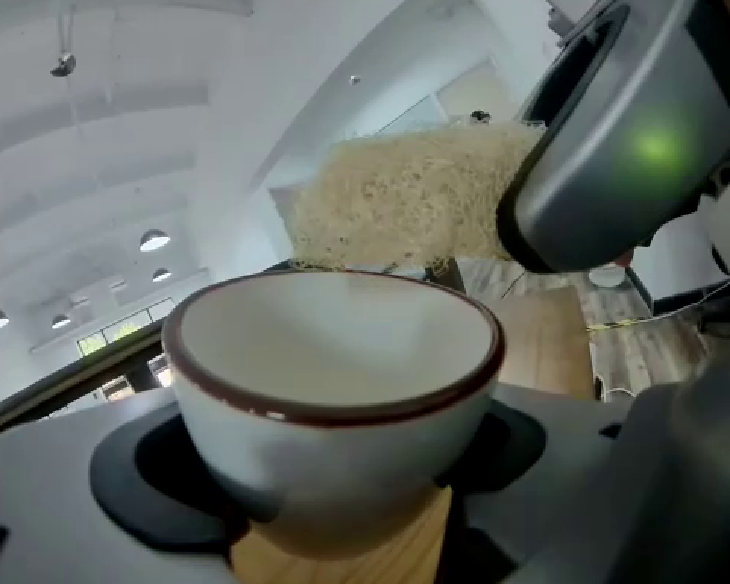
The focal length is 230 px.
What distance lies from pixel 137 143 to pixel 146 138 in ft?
0.498

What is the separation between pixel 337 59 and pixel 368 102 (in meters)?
2.203

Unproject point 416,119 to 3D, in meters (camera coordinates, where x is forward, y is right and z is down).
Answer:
(2.994, 0.892, -2.623)

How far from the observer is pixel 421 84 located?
8.562 feet

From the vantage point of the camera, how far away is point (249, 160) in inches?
89.93

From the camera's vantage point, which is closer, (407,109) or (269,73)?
(269,73)

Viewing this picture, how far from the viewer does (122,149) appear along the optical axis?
170.7 centimetres

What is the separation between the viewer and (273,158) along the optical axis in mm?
2281

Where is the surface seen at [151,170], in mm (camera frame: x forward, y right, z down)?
(2401, -3400, -1943)

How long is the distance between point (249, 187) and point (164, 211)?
2.588m

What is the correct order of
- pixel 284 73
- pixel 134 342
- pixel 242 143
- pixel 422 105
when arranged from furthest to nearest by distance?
pixel 422 105 → pixel 242 143 → pixel 284 73 → pixel 134 342

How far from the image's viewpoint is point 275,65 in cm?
144.4

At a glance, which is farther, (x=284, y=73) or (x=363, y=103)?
(x=363, y=103)

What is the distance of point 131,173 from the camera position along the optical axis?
2.135 meters

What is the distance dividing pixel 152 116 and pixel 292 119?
2.214 meters

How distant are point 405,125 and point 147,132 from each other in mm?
3913

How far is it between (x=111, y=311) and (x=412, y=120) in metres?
7.257

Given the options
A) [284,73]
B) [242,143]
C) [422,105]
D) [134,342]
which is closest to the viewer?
[134,342]

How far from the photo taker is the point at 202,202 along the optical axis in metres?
3.371

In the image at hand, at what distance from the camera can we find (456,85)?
2.471m

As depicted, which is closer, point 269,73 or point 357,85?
point 269,73

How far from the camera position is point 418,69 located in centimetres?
242.4

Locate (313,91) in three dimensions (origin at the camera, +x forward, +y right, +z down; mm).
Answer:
(1469, -368, -1672)
